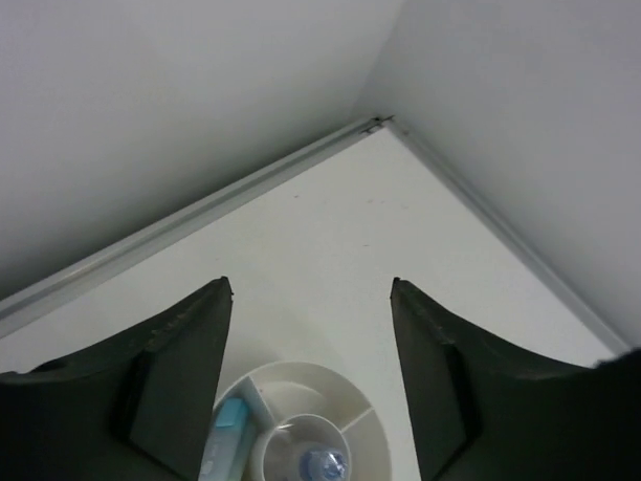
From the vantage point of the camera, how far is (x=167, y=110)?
43.9 cm

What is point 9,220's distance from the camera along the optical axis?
1.329 ft

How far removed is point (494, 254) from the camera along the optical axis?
23.25 inches

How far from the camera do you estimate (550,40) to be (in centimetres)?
49.3

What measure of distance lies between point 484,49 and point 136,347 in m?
0.607

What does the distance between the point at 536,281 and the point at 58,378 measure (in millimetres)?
638

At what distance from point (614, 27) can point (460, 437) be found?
549 mm

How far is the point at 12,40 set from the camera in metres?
0.286

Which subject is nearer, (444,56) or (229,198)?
(229,198)

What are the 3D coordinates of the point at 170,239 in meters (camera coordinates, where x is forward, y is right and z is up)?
(0.458, -0.167, 0.001)

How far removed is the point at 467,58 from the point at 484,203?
0.735 feet

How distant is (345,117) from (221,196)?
34.7 cm

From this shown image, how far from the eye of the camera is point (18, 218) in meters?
0.411

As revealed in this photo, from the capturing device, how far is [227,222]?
0.481 meters

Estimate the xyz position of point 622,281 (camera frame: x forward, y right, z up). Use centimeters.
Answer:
(57.1, 43.0, -5.8)

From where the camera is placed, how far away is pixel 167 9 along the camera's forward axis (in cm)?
34.6

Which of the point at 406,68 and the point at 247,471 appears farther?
the point at 406,68

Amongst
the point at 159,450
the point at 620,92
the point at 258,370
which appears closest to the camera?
the point at 159,450

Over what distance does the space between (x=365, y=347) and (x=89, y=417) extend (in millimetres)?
413

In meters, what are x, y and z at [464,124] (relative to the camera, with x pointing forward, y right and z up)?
(0.627, 0.222, 0.179)

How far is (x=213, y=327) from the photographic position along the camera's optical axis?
0.128 metres

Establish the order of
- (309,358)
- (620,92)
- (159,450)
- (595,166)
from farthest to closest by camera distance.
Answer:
(595,166) → (620,92) → (309,358) → (159,450)
